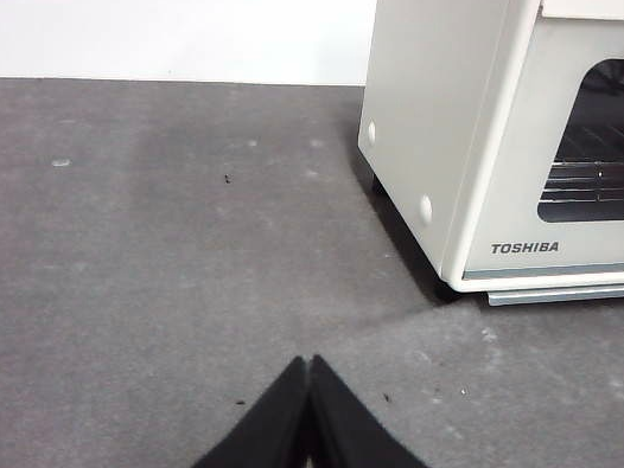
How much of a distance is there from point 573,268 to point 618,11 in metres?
0.14

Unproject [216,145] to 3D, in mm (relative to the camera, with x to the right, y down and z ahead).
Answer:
(-92, -86, 522)

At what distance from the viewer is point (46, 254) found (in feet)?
1.16

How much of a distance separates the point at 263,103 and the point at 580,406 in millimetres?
470

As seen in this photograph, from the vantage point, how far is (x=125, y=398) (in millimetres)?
259

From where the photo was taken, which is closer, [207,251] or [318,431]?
[318,431]

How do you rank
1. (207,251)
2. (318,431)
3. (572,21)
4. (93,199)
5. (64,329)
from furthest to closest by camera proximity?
(93,199) → (207,251) → (64,329) → (572,21) → (318,431)

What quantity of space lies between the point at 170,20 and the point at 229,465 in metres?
0.64

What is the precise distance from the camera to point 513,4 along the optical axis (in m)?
0.23

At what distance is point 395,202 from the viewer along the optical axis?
0.38 meters

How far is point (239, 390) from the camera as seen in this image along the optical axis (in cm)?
26.8

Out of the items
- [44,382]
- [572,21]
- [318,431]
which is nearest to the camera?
[318,431]

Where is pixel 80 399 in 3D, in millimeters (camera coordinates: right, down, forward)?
(-111, 79, 257)

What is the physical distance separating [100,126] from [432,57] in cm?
36.1

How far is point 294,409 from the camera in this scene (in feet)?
0.32

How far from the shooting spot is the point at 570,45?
0.24 meters

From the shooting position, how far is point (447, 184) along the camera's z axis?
29.6 cm

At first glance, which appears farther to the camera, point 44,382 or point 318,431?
point 44,382

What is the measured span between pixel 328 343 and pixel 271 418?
8.47 inches

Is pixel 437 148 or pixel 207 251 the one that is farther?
pixel 207 251

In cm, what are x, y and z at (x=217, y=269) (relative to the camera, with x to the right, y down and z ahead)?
(-6.2, 2.3, 35.4)

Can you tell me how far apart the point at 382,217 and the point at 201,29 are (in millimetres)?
364

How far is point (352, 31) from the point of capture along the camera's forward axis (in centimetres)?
66.8
